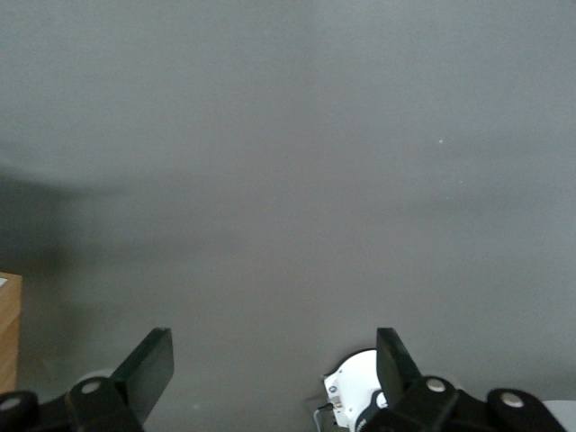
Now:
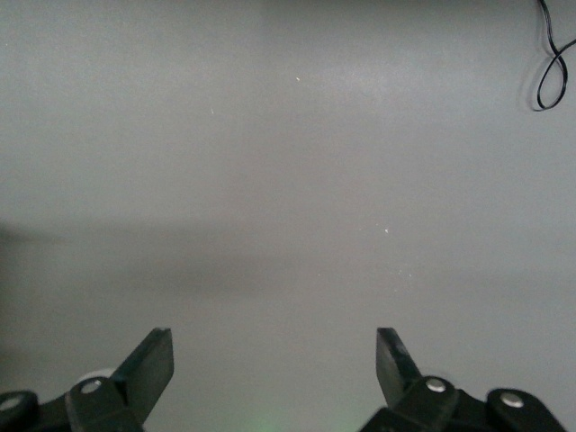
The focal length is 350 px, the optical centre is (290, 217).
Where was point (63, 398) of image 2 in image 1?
on the gripper
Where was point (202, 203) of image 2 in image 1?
[262, 133]
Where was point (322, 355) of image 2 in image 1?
[381, 266]
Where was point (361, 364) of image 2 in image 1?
[415, 268]
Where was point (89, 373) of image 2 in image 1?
[163, 316]
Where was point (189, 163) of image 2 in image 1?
[246, 91]
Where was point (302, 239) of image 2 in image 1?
[362, 159]
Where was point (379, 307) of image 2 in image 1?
[432, 214]
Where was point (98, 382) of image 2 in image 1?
on the gripper
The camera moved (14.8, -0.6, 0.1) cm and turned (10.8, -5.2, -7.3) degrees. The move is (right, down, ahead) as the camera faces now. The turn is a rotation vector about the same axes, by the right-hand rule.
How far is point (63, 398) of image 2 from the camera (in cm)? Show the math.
In image 1: it moves with the camera, so can't triangulate
Estimated depth ≈ 10.6 cm
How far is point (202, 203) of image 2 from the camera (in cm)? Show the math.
In image 1: (262, 133)
Lens distortion: small
Corrected for the turn = (262, 133) rotated by (-10.8, 5.2, 7.3) degrees = (301, 200)
Disparity in x = 301 − 202 = 99 px
Pixels from centre = 301 − 290 = 11 px
Depth = (focal length × move right − pixels from centre × move ahead) / disparity = (350 × 14.8 − 11 × 0.1) / 99 = (5180 − 1.1) / 99 = 5178.9 / 99 = 52.3 cm
